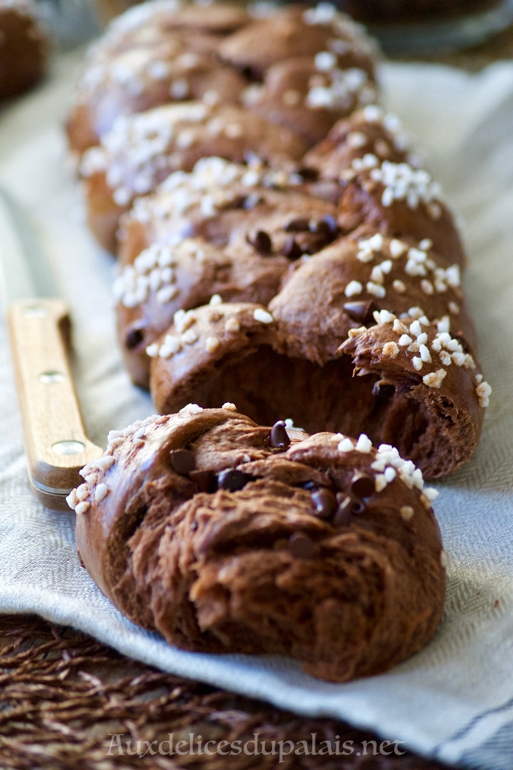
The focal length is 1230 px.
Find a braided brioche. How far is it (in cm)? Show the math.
Pixel: (306, 302)
Edges: (122, 238), (488, 389)
Size in pixels = √((488 - 122)² + (389 - 238)²) = 396 px
Actual size ≈ 13.2 cm
Distance from the camera = focal length · actual size / size in pixels = 1230 · 13.2 / 396 = 41.0 cm
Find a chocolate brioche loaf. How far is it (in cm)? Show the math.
Pixel: (263, 542)
Edges: (72, 492), (441, 588)
Size in pixels = √((441 - 72)² + (588 - 492)²) = 381 px
Actual size ≈ 10.4 cm
Distance from the camera = focal length · actual size / size in pixels = 1230 · 10.4 / 381 = 33.6 cm
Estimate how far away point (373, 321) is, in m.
0.39
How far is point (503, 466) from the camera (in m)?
0.41
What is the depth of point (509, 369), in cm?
44.6
